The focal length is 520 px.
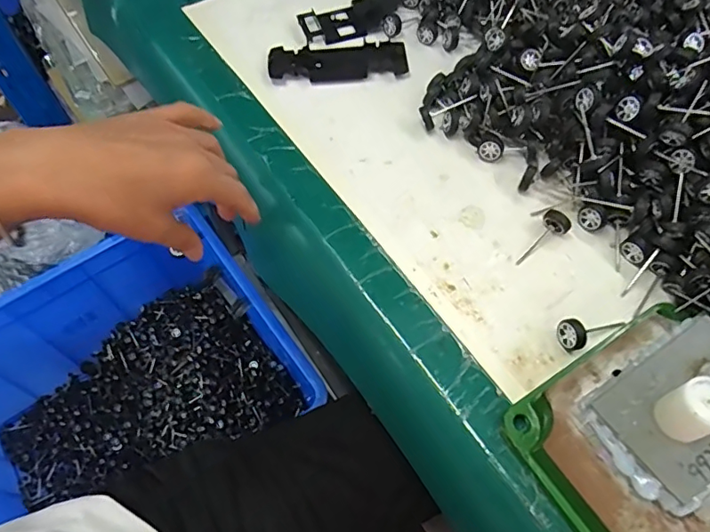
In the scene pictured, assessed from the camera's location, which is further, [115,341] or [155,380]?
[115,341]

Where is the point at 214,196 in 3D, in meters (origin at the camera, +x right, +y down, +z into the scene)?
(-0.092, -0.046, 0.341)

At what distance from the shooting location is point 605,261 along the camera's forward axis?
1.234 feet

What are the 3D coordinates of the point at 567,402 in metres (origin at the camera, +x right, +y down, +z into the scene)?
(0.119, 0.076, 0.294)

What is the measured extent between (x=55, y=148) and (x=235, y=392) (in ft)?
2.386

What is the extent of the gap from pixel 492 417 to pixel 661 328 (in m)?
0.113

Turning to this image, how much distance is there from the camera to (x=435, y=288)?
1.200ft

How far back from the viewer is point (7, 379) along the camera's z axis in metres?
1.002

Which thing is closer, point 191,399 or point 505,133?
point 505,133

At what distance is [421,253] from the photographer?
379mm

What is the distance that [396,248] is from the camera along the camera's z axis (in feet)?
1.250

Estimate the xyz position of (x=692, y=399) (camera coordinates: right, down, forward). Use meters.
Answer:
(0.163, 0.065, 0.255)

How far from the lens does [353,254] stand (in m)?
0.380

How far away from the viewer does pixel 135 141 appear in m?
0.300

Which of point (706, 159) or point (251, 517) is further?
point (251, 517)

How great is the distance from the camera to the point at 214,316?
106.8 cm

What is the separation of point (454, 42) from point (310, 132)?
16.4 cm

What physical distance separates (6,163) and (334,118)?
10.10 inches

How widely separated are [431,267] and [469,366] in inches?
3.02

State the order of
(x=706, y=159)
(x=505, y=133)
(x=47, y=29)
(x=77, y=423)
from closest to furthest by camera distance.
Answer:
(x=706, y=159), (x=505, y=133), (x=47, y=29), (x=77, y=423)

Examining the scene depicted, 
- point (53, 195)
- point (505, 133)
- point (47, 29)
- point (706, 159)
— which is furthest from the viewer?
point (47, 29)

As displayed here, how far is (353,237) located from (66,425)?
0.955 meters

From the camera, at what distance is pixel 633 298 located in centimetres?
35.8
